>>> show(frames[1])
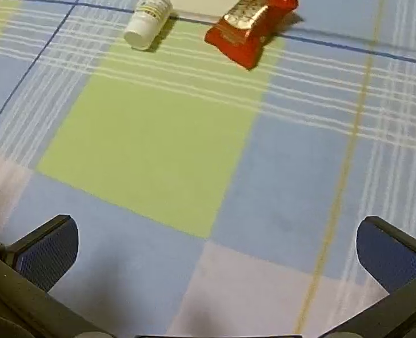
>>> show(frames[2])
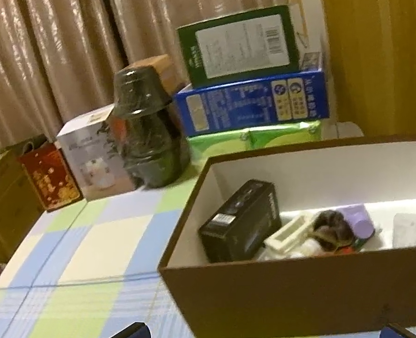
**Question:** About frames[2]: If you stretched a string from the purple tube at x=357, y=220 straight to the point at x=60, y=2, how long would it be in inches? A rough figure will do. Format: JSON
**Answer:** {"value_in": 66}

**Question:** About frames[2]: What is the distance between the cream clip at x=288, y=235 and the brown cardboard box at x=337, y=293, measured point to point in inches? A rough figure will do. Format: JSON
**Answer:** {"value_in": 7}

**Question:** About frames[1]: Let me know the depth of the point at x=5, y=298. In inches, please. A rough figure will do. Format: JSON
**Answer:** {"value_in": 3}

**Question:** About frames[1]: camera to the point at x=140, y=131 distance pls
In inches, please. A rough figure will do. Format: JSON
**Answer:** {"value_in": 12}

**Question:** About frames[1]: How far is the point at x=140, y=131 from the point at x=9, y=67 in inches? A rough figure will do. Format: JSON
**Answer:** {"value_in": 7}

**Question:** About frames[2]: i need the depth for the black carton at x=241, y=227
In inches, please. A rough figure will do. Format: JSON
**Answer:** {"value_in": 17}

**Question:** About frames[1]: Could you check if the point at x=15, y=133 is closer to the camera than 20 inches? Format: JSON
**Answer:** {"value": true}

